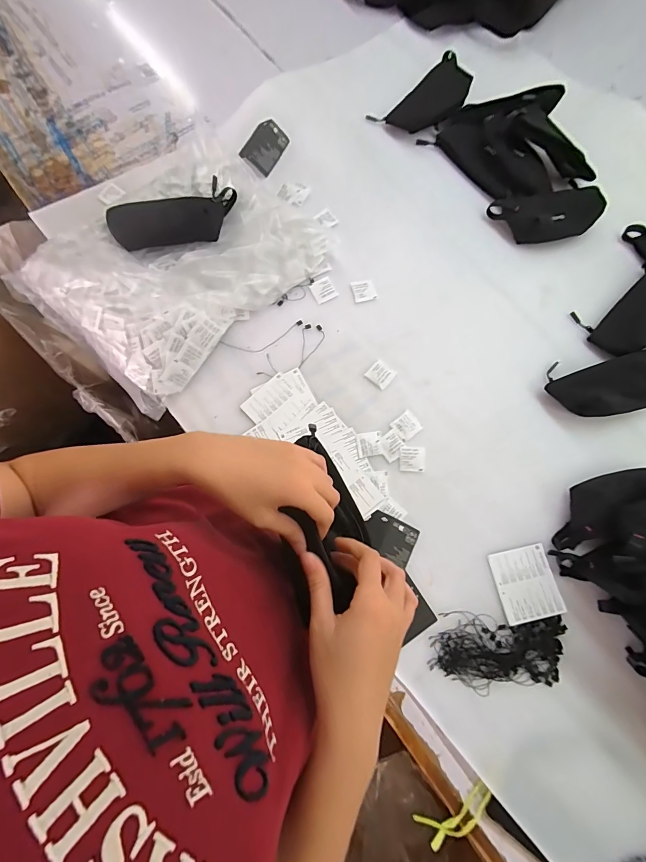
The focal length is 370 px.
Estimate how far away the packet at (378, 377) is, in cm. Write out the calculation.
Opposite edges: (370, 366), (390, 383)
Real size ≈ 4.5 cm
Apparent size = √((390 − 370)² + (383 − 366)²) = 26 px
Distance = focal length × real size / apparent size = 370 × 4.5 / 26 = 64.0 cm
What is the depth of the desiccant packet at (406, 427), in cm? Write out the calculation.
Opposite edges: (397, 434), (416, 418)
Real size ≈ 4.1 cm
Apparent size = √((416 − 397)² + (434 − 418)²) = 25 px
Distance = focal length × real size / apparent size = 370 × 4.1 / 25 = 60.7 cm
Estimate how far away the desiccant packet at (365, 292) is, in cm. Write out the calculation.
Opposite edges: (352, 294), (375, 288)
Real size ≈ 4.2 cm
Apparent size = √((375 − 352)² + (294 − 288)²) = 24 px
Distance = focal length × real size / apparent size = 370 × 4.2 / 24 = 64.8 cm
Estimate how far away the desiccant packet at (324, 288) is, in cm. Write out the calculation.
Opposite edges: (317, 279), (328, 301)
Real size ≈ 4.5 cm
Apparent size = √((328 − 317)² + (301 − 279)²) = 25 px
Distance = focal length × real size / apparent size = 370 × 4.5 / 25 = 66.6 cm
